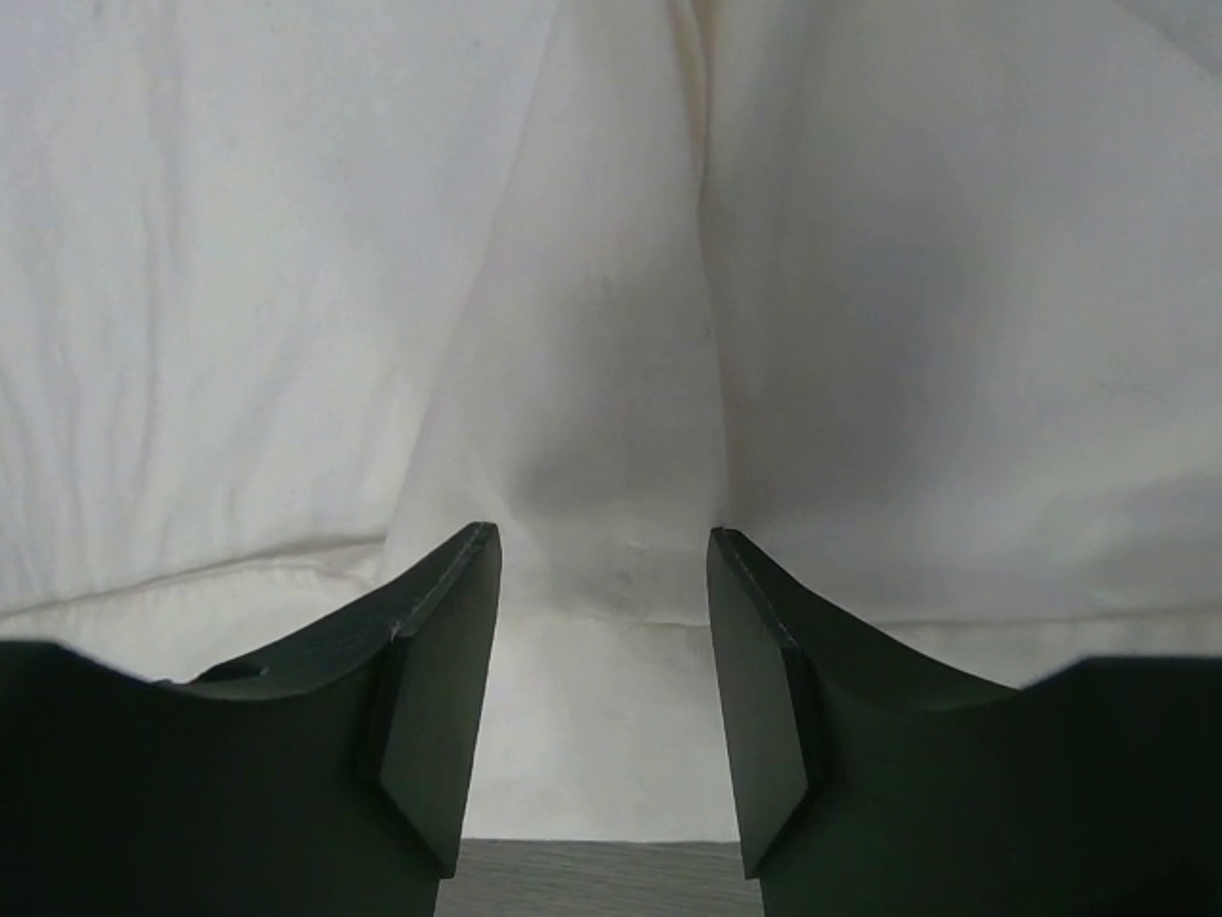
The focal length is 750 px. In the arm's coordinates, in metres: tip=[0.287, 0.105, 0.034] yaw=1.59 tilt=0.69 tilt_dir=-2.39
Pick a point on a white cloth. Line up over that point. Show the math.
White cloth: at (846, 281)
Going straight down, the gripper lands at: (634, 518)
Offset right in the picture ≈ 0.038 m
Offset up in the picture ≈ 0.053 m
Picture right, in the arm's axes = (cos(yaw), sin(yaw)) = (cos(1.59), sin(1.59)) = (-0.019, 1.000)
Picture up, in the arm's axes = (-sin(yaw), cos(yaw)) = (-1.000, -0.019)
Move = offset right × picture right + offset up × picture up = 0.038 × (-0.019, 1.000) + 0.053 × (-1.000, -0.019) = (-0.054, 0.037) m
New position = tip + move = (0.287, 0.105) + (-0.054, 0.037) = (0.233, 0.142) m
Distance to move = √((-0.054)² + 0.037²) = 0.065 m
Lined up before the move (within 0.02 m)? 0.065 ≥ 0.02, so no
